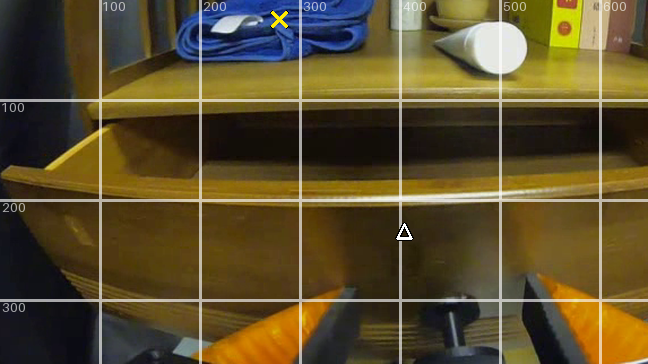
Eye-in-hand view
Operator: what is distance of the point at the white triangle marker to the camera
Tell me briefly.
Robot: Depth: 12.6 cm.
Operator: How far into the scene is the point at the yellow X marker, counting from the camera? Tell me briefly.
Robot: 31.9 cm, roughly.
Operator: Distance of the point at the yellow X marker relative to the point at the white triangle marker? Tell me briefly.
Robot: Straight line: 28.2 cm.
